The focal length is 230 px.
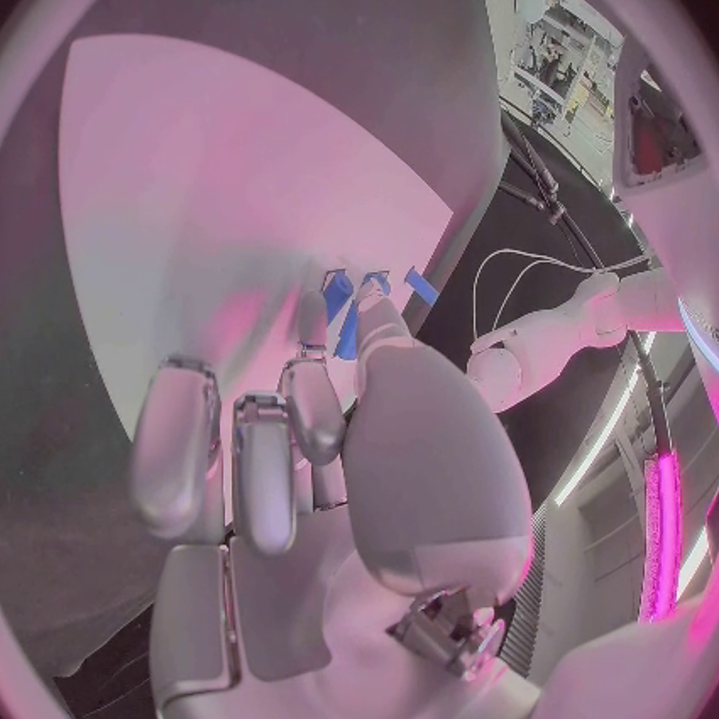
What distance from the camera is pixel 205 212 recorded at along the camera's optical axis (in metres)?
0.061

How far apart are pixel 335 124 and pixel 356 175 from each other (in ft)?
0.102

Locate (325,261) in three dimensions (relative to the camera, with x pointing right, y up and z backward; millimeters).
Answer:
(-20, 48, -134)

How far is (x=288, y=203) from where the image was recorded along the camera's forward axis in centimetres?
8.9

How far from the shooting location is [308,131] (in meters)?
0.074

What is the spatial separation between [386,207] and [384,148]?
4.1cm

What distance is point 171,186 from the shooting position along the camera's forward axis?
0.046m

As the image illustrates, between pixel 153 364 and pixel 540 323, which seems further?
pixel 540 323

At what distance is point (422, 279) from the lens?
0.844 feet

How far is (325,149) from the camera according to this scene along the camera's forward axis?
0.283ft

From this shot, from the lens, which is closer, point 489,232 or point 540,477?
point 489,232

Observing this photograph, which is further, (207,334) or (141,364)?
(207,334)

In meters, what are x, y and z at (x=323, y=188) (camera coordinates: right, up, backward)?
(-0.017, 0.067, -0.100)

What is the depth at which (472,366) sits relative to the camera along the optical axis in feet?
1.165

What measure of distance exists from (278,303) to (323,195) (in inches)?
2.07

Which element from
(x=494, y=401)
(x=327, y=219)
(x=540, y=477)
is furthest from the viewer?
(x=540, y=477)

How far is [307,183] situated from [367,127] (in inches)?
1.76

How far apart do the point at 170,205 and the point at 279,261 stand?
0.058 metres

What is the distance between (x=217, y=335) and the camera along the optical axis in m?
0.095

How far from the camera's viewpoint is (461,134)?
18.1cm

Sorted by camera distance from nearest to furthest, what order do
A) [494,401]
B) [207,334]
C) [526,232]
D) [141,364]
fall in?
[141,364]
[207,334]
[494,401]
[526,232]

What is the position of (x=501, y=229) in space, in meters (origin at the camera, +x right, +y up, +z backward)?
(0.447, 0.329, -0.598)
